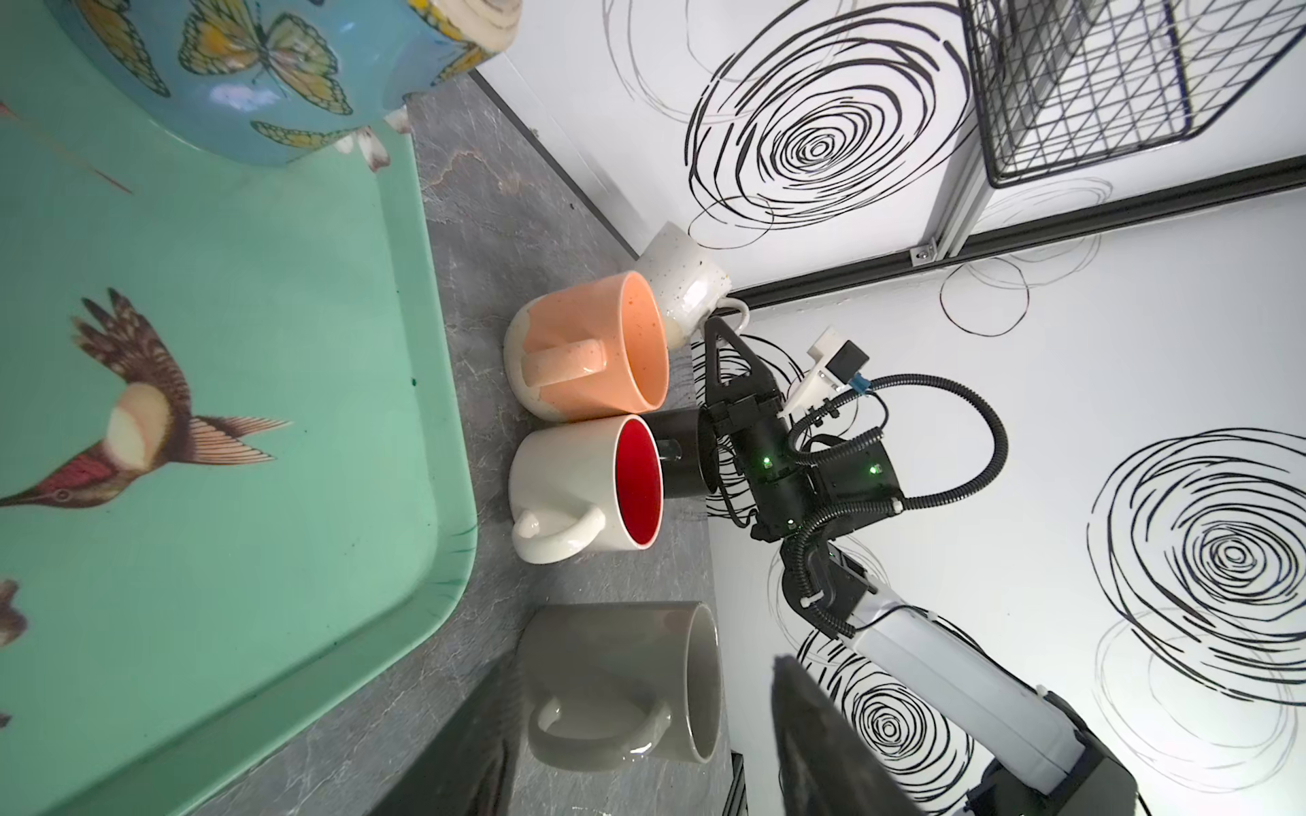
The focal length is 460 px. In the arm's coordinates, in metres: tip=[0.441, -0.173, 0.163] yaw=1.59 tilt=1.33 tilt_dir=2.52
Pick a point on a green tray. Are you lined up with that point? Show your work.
Green tray: pixel (215, 599)
Spot straight below the gripper: (202, 668)
Error right in the image ≈ -0.003 m
Error up in the image ≈ 0.019 m
Image right, in the arm's axes = (cos(yaw), sin(yaw)) = (cos(1.59), sin(1.59)) = (-0.019, 1.000)
Image up, in the arm's axes = (-sin(yaw), cos(yaw)) = (-1.000, -0.019)
Move = error right × image right + error up × image up = -0.003 × (-0.019, 1.000) + 0.019 × (-1.000, -0.019) = (-0.019, -0.003) m
Goal = tip + move = (0.441, -0.173) + (-0.019, -0.003) = (0.422, -0.176) m
Length of the move = √((-0.019)² + (-0.003)²) = 0.019 m
Lined up (within 0.02 m)? 0.019 < 0.02, so yes
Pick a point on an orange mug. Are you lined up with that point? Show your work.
Orange mug: pixel (587, 366)
Spot straight below the gripper: (202, 668)
Error right in the image ≈ 0.091 m
Error up in the image ≈ 0.132 m
Image right, in the arm's axes = (cos(yaw), sin(yaw)) = (cos(1.59), sin(1.59)) = (-0.019, 1.000)
Image up, in the arm's axes = (-sin(yaw), cos(yaw)) = (-1.000, -0.019)
Move = error right × image right + error up × image up = 0.091 × (-0.019, 1.000) + 0.132 × (-1.000, -0.019) = (-0.134, 0.088) m
Goal = tip + move = (0.441, -0.173) + (-0.134, 0.088) = (0.307, -0.085) m
Length of the move = √((-0.134)² + 0.088²) = 0.160 m
Lined up (within 0.02 m)? 0.160 ≥ 0.02, so no
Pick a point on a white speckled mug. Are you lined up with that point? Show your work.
White speckled mug: pixel (686, 279)
Spot straight below the gripper: (202, 668)
Error right in the image ≈ 0.219 m
Error up in the image ≈ 0.282 m
Image right, in the arm's axes = (cos(yaw), sin(yaw)) = (cos(1.59), sin(1.59)) = (-0.019, 1.000)
Image up, in the arm's axes = (-sin(yaw), cos(yaw)) = (-1.000, -0.019)
Move = error right × image right + error up × image up = 0.219 × (-0.019, 1.000) + 0.282 × (-1.000, -0.019) = (-0.286, 0.214) m
Goal = tip + move = (0.441, -0.173) + (-0.286, 0.214) = (0.155, 0.041) m
Length of the move = √((-0.286)² + 0.214²) = 0.357 m
Lined up (within 0.02 m)? 0.357 ≥ 0.02, so no
